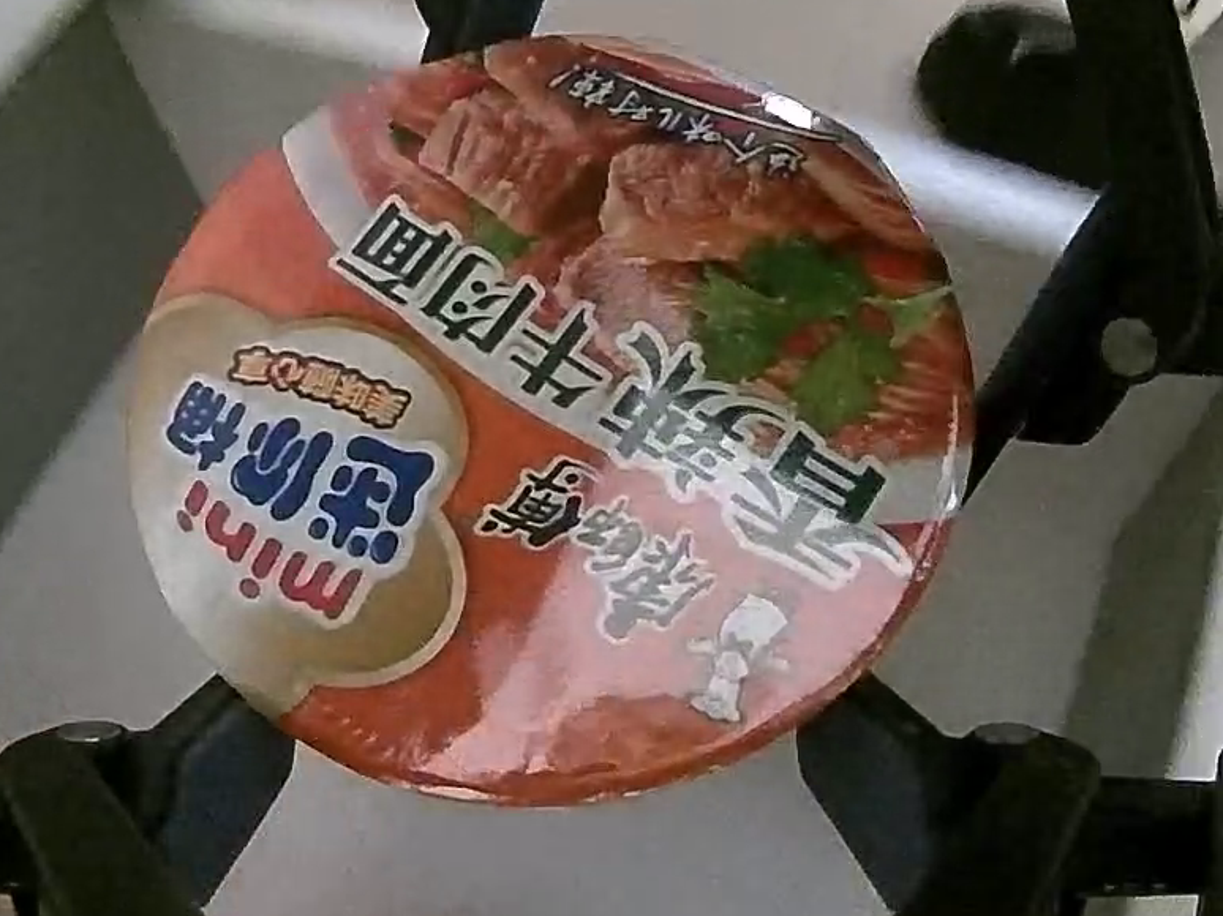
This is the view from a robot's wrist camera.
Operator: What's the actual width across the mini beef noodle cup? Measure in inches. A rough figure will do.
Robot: 4 inches
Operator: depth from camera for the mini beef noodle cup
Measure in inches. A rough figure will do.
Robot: 5 inches
